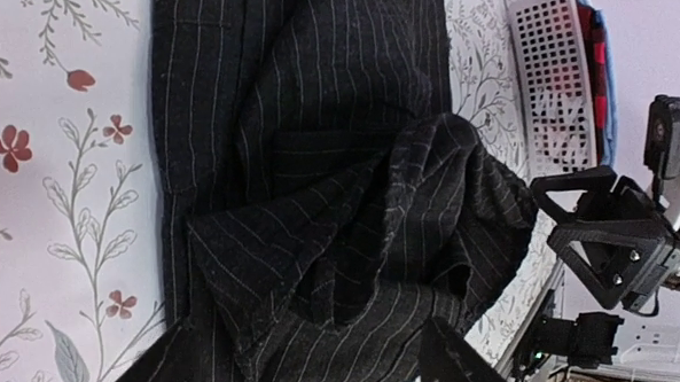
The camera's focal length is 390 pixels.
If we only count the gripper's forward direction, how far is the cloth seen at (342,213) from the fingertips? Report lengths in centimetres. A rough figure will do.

6

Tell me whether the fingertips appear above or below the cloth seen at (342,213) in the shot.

below

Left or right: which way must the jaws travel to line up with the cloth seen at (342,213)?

right

